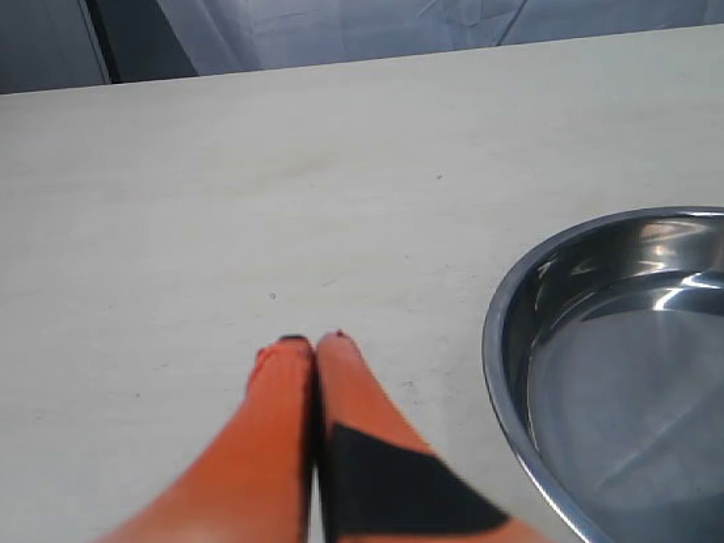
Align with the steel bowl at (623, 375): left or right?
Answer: right
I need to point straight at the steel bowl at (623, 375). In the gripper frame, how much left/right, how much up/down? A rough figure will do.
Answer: right: 16 cm, then down: 12 cm
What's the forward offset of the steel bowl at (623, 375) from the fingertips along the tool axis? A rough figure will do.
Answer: 18 cm
